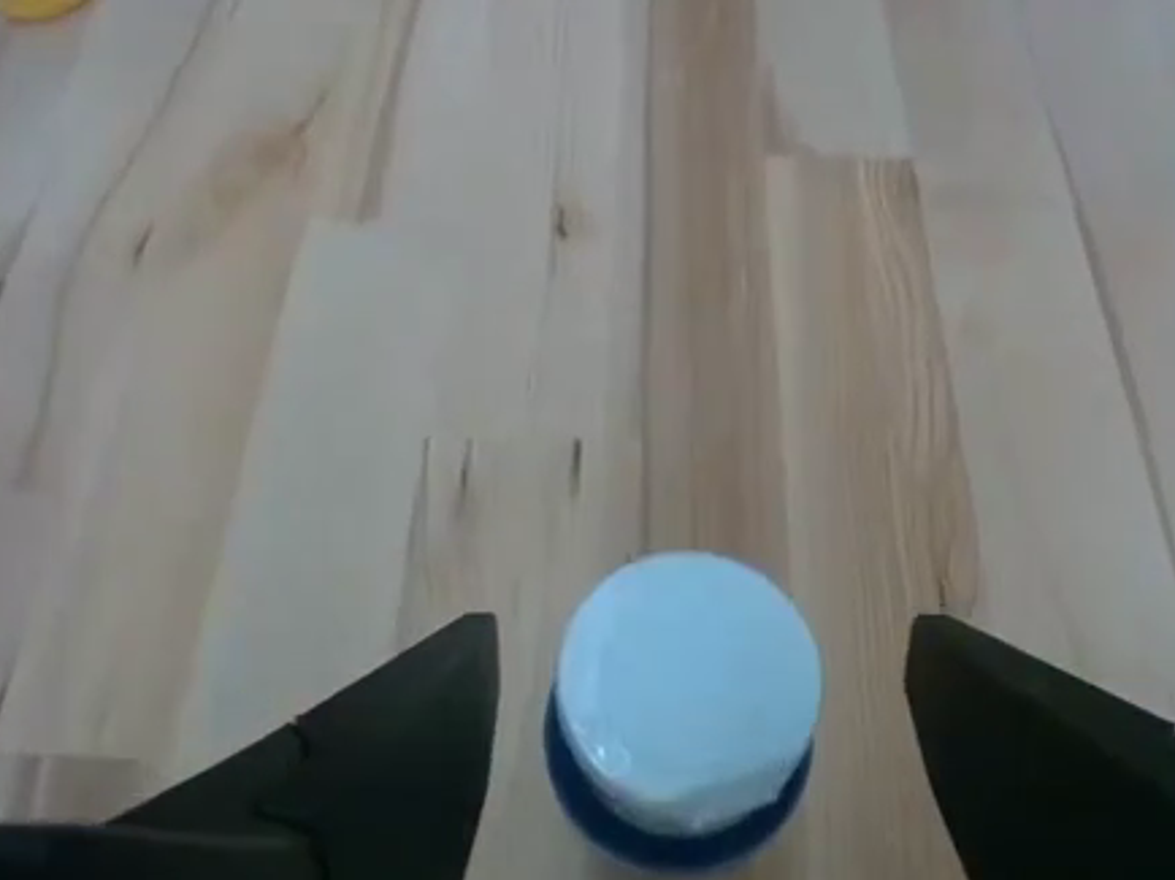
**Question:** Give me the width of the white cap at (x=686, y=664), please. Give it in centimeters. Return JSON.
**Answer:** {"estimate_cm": 2.6}

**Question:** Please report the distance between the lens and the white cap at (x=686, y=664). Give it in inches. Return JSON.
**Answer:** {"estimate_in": 3.5}

